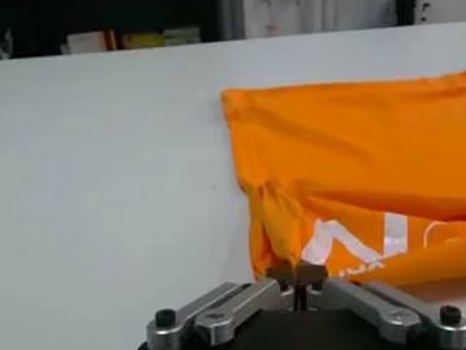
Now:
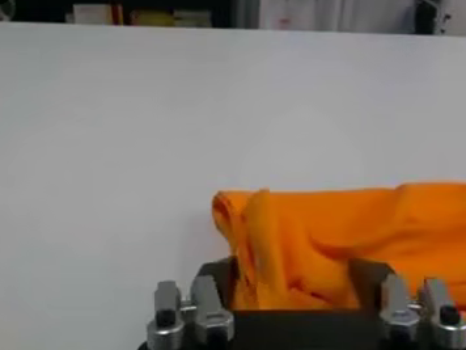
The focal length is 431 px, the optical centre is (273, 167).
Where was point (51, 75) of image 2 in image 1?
[66, 101]
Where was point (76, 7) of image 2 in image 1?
[70, 37]
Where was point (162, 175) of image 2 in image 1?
[175, 171]
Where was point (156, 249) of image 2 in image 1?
[177, 226]
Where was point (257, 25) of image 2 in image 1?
[243, 35]
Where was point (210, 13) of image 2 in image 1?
[198, 28]
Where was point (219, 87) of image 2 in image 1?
[214, 94]
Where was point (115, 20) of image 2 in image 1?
[109, 46]
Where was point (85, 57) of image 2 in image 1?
[93, 82]
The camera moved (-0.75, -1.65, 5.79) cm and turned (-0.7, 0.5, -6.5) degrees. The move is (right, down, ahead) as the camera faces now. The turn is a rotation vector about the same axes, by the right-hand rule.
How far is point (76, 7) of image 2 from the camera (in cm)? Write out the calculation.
Match in image 1: (70, 37)
Lens distortion: small
Corrected for the turn = (70, 37) rotated by (0.7, -0.5, 6.5) degrees = (81, 8)
Disparity in x = 81 − 76 = 5 px, too small to triangulate
Estimated depth ≈ 159.5 cm
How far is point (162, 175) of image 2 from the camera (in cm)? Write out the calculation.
Match in image 1: (175, 171)
Lens distortion: small
Corrected for the turn = (175, 171) rotated by (0.7, -0.5, 6.5) degrees = (172, 154)
Disparity in y = 154 − 175 = -21 px
Pixels from centre = 154 − 167 = -13 px
Depth = (focal length × move down − pixels from centre × move ahead) / disparity = (431 × (-1.65) − (-13) × 5.79) / (-21) = (-711.15 − (-75.27)) / (-21) = -635.88 / (-21) = 30.3 cm
